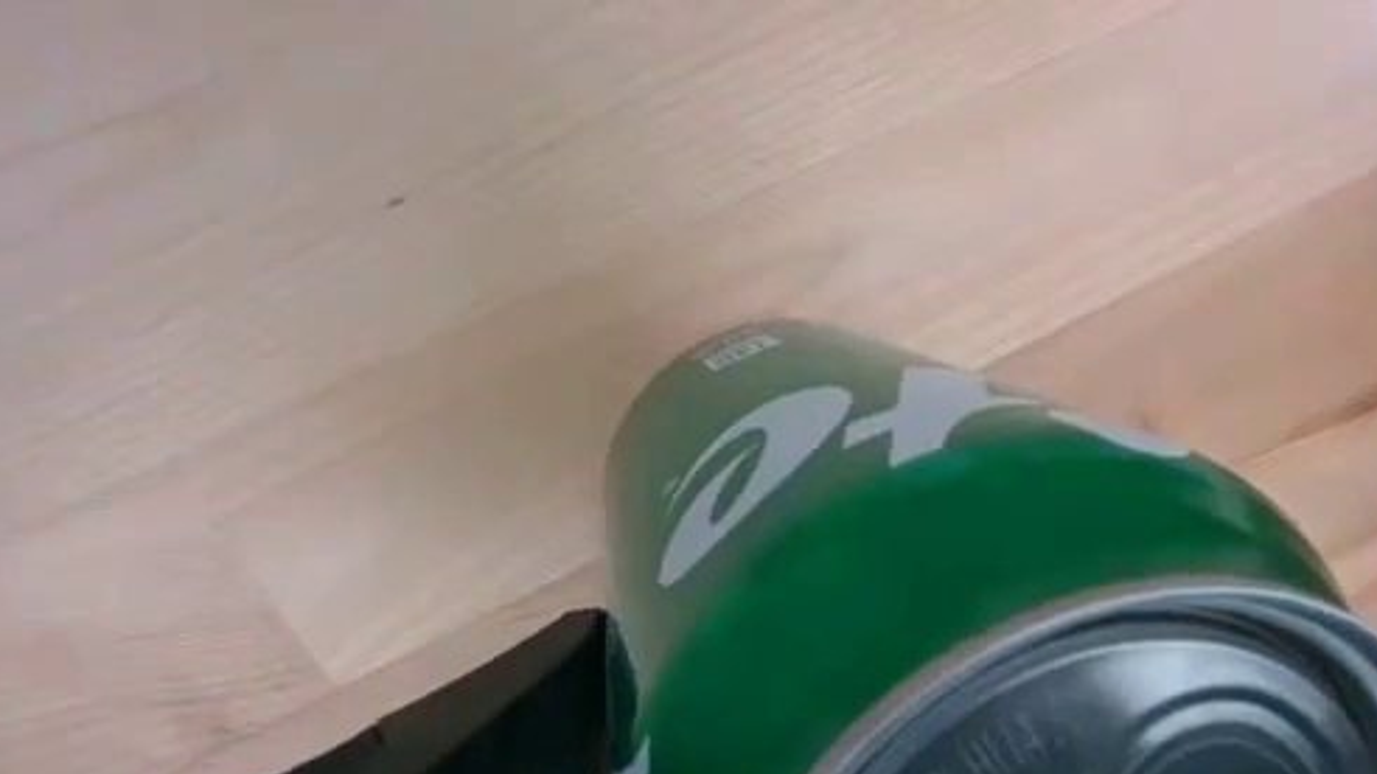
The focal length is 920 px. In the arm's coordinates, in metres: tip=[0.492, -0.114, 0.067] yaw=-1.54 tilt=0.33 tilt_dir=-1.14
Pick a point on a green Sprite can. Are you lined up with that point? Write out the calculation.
Green Sprite can: pixel (971, 674)
Where the gripper would land: (904, 660)
Offset right in the image ≈ -0.012 m (as if seen from straight overhead; perspective puts the point's pixel right of the landing spot)
Offset up in the image ≈ 0.017 m
Image right, in the arm's axes = (cos(yaw), sin(yaw)) = (cos(-1.54), sin(-1.54)) = (0.031, -1.000)
Image up, in the arm's axes = (-sin(yaw), cos(yaw)) = (1.000, 0.031)
Move = offset right · image right + offset up · image up = -0.012 · (0.031, -1.000) + 0.017 · (1.000, 0.031) = (0.017, 0.013) m
Target = tip + move = (0.492, -0.114) + (0.017, 0.013) = (0.509, -0.101) m
Distance to move = √(0.017² + 0.013²) = 0.021 m
Lined up (within 0.02 m)? 0.021 ≥ 0.02, so no
